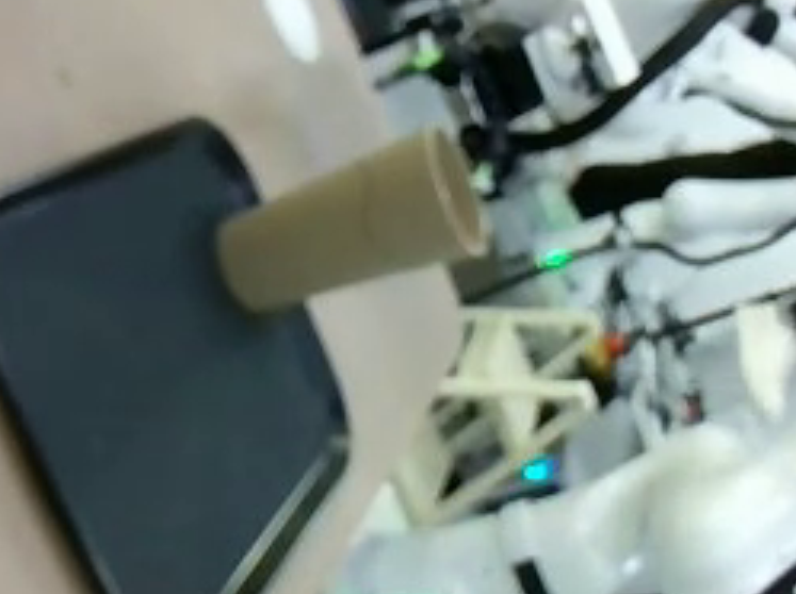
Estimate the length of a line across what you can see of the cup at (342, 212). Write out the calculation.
Real size ≈ 6.9 cm
Endpoints: (330, 174), (365, 280)
Size in pixels = √((365 - 330)² + (280 - 174)²) = 112 px
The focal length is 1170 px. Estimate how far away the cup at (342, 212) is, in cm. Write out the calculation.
Depth = focal length × real size / size in pixels = 1170 × 6.9 / 112 = 72.1 cm
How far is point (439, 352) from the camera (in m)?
1.110
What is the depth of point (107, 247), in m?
0.632
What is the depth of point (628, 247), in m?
2.443
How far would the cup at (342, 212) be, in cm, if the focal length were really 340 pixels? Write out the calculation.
Depth = focal length × real size / size in pixels = 340 × 6.9 / 112 = 20.9 cm
